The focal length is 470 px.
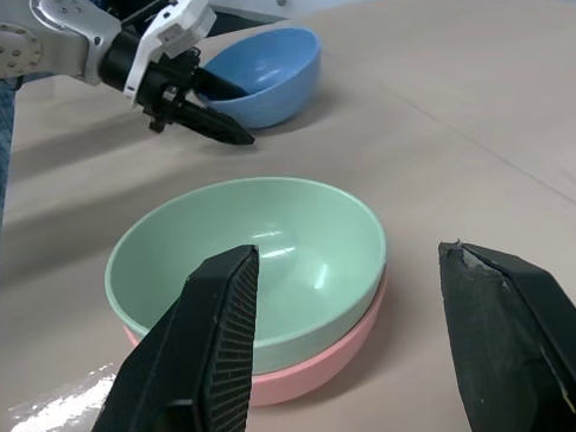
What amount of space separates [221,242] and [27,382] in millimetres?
137

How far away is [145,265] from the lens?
25.0cm

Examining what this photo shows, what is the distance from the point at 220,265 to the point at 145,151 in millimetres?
421

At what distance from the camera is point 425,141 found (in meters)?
0.420

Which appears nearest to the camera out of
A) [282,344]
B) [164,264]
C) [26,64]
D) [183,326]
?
[183,326]

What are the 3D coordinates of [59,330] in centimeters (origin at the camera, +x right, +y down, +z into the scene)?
(-14.6, 7.4, 30.6)

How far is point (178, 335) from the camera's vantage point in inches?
2.65

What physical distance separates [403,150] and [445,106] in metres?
0.093

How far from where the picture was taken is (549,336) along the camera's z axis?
62 millimetres

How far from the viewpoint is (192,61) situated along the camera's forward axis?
400 millimetres

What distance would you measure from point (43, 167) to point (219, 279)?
46.7 cm

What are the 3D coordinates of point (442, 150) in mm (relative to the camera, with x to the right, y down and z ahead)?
(136, -58, 405)

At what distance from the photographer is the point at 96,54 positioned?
388 millimetres

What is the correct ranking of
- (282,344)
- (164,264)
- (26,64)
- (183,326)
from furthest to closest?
(26,64) > (164,264) > (282,344) > (183,326)

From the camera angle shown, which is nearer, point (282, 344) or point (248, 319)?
point (248, 319)

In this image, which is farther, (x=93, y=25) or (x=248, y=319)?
(x=93, y=25)

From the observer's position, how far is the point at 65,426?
249mm

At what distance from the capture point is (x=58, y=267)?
0.356 meters

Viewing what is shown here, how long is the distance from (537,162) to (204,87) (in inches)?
11.64

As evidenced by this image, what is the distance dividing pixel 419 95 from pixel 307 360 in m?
0.377

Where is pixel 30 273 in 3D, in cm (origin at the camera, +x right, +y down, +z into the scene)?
(-19.2, 4.3, 35.5)

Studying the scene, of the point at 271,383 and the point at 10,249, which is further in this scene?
the point at 10,249

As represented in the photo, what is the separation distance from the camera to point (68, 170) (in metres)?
0.468
